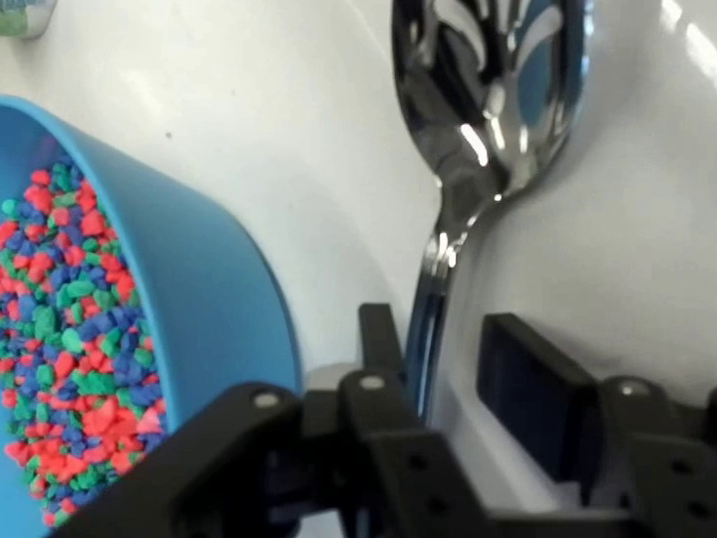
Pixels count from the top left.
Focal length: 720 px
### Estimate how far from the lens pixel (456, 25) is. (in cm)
15.7 centimeters.

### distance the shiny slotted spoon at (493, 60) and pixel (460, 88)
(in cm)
0.9 centimeters.

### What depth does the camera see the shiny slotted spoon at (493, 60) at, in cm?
15.3 centimeters.

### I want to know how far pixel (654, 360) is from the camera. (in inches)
5.9 inches.

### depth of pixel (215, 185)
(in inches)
9.5 inches.

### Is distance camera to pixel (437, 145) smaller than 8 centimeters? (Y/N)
N.

